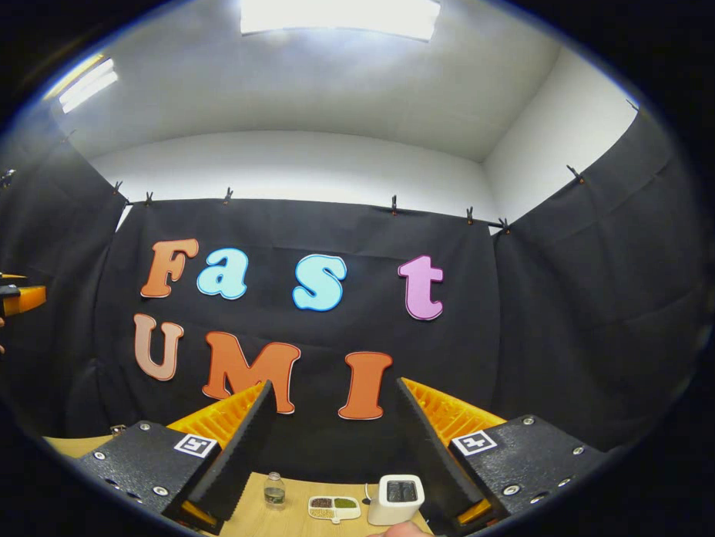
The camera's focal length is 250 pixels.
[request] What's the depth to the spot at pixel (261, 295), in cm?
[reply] approximately 63.5 cm
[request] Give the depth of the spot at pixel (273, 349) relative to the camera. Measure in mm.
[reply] approximately 575 mm
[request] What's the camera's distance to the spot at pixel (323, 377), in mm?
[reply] approximately 577 mm
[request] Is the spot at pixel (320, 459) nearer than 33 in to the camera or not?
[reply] yep
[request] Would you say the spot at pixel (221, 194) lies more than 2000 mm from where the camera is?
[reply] nope
